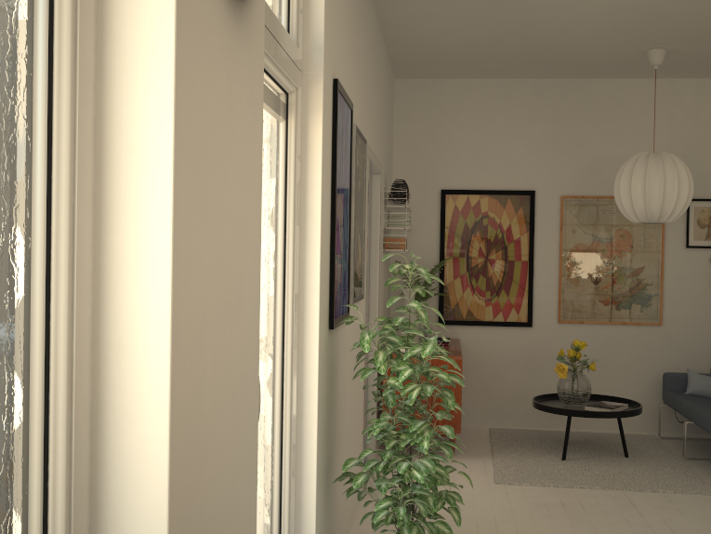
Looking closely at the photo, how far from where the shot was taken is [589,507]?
465cm

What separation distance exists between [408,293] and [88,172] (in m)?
4.74

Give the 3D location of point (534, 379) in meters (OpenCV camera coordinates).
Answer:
(1.50, 0.93, 6.84)

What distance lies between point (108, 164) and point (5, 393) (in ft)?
1.39

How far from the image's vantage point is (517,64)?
6.34m

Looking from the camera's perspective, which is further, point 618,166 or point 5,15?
point 618,166

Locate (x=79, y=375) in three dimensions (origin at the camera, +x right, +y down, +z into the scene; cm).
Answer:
(-46, 18, 138)

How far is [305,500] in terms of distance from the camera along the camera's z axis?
10.1ft

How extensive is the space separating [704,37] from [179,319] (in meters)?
5.07

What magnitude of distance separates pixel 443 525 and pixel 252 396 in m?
1.48

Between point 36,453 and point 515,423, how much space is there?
5.93m

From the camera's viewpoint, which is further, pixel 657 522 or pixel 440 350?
pixel 657 522

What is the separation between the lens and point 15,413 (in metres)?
1.24

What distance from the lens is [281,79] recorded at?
277 centimetres

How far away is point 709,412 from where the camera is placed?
218 inches

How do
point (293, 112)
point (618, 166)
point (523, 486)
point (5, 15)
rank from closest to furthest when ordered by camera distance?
point (5, 15)
point (293, 112)
point (523, 486)
point (618, 166)

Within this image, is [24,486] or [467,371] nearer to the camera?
[24,486]

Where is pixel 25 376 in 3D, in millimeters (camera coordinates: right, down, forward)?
(-506, 168, 1273)

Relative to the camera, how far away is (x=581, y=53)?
5959 millimetres

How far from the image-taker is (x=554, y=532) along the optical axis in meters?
4.21

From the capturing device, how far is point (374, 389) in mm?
5621

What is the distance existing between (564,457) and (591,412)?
40cm

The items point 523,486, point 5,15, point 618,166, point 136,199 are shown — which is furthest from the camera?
point 618,166
